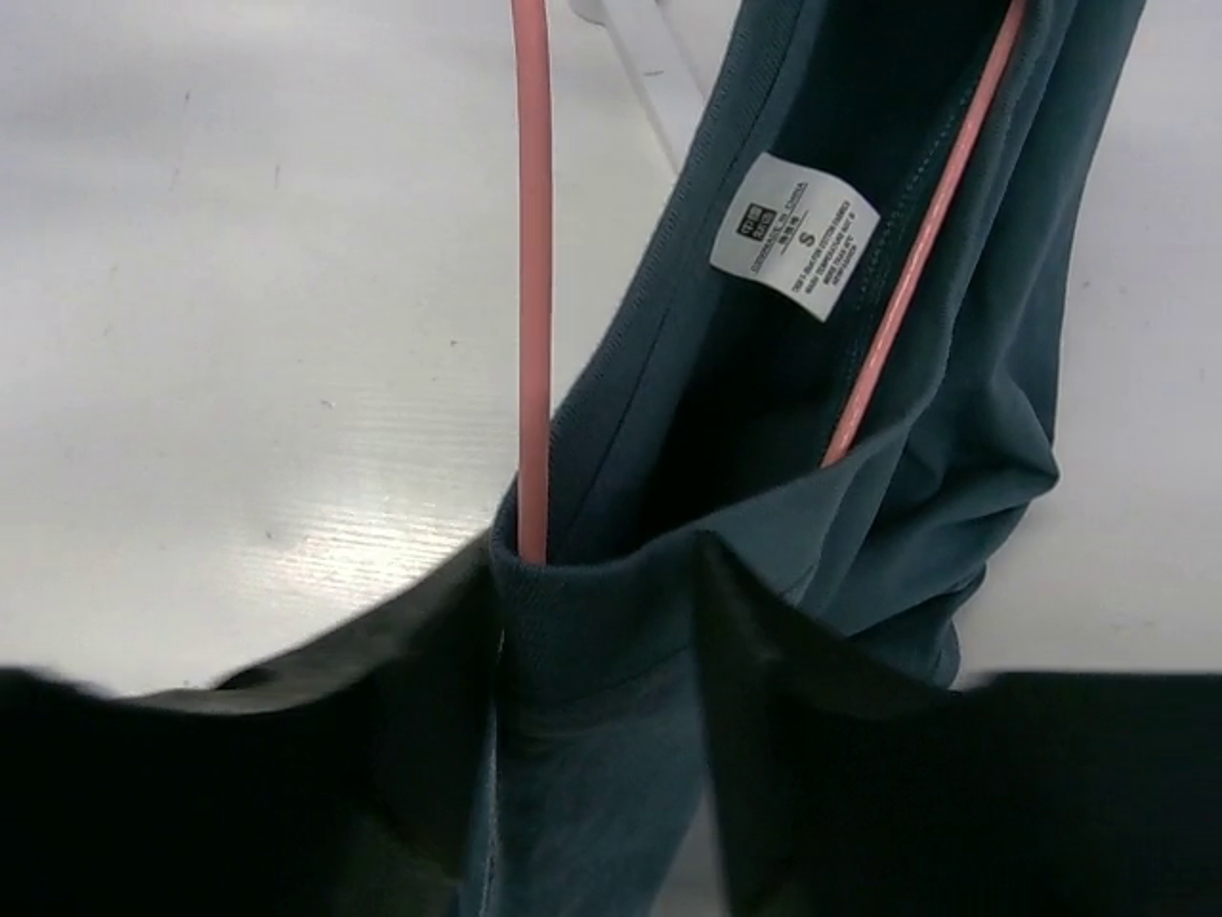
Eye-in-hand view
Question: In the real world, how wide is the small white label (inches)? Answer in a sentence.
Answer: The estimated width of the small white label is 1.2 in.

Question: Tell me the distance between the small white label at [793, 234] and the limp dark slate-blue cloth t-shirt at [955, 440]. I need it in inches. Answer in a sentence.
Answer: The real-world distance between the small white label and the limp dark slate-blue cloth t-shirt is approximately 7.7 in.

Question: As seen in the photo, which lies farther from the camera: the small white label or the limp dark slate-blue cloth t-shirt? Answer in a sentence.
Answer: Depth comparison of the small white label and the limp dark slate-blue cloth t-shirt: the farther is the limp dark slate-blue cloth t-shirt.

